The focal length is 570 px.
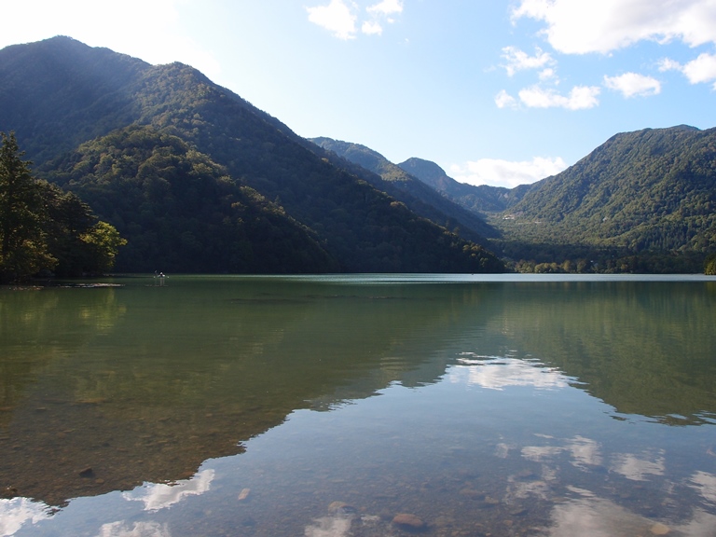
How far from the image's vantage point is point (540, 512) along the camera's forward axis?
614cm

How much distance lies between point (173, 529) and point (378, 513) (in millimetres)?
2112

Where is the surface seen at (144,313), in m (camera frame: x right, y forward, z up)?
(-11.09, 29.38, -2.34)

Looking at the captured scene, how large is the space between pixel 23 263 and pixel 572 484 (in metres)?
61.0

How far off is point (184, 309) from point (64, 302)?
31.3ft

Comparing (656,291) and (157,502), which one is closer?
(157,502)

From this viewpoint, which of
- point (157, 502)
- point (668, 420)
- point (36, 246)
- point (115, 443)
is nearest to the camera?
point (157, 502)

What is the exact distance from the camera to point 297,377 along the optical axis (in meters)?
13.5

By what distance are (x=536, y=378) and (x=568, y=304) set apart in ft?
96.3

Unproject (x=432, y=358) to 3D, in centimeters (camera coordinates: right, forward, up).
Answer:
(221, 1691, -268)

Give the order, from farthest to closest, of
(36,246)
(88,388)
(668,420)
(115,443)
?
1. (36,246)
2. (88,388)
3. (668,420)
4. (115,443)

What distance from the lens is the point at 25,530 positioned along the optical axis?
561cm

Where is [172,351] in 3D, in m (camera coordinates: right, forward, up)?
(-5.63, 17.16, -2.50)

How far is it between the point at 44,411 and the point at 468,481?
7.38 meters

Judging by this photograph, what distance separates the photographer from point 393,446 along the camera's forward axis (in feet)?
27.4

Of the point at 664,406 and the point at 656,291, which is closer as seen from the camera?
the point at 664,406

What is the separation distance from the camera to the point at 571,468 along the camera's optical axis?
7.48 m

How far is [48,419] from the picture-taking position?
9.29m

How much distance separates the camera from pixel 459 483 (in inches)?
270

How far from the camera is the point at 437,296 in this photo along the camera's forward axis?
1964 inches

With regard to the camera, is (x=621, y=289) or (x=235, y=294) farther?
(x=621, y=289)

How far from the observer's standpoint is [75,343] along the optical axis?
18.6 metres

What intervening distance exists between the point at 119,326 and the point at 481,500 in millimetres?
20319
